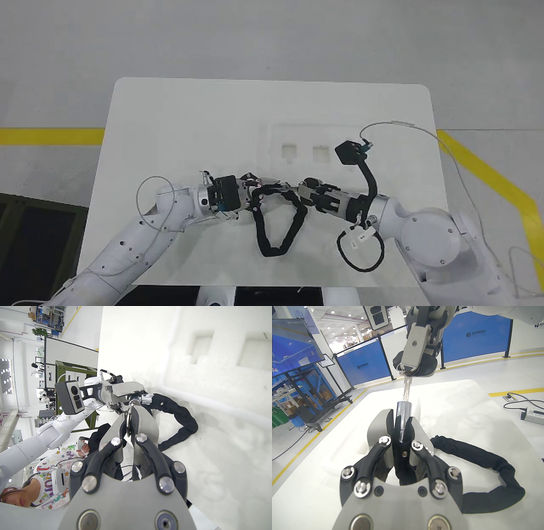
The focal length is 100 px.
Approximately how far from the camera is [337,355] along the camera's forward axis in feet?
10.02

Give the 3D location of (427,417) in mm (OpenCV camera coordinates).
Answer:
(86, -10, 346)

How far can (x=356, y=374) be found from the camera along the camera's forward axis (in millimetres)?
3311

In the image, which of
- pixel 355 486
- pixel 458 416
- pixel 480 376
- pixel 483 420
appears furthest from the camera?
pixel 480 376

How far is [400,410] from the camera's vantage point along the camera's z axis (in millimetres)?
119

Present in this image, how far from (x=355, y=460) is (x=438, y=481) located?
0.21 m

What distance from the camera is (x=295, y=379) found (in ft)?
6.09

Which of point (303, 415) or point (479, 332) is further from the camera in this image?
point (479, 332)

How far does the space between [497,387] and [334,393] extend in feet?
12.02

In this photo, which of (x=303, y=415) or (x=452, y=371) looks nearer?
(x=303, y=415)

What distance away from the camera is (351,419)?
44.2 cm

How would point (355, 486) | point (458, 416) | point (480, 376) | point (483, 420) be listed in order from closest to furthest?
point (355, 486) → point (483, 420) → point (458, 416) → point (480, 376)

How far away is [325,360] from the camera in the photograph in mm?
2486

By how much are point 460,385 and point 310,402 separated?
2.60 meters

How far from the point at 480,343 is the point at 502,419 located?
2.91m

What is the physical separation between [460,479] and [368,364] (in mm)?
3595

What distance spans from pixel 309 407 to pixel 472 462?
2.88 metres

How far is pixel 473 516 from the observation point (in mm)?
134

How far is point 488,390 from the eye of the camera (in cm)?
135.4

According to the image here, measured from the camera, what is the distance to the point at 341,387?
3210 millimetres

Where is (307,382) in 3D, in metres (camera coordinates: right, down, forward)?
(-1.924, -0.768, 1.961)

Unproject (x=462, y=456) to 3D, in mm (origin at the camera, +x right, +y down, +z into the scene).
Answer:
(122, 73, 201)

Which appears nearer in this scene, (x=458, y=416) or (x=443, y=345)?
(x=458, y=416)
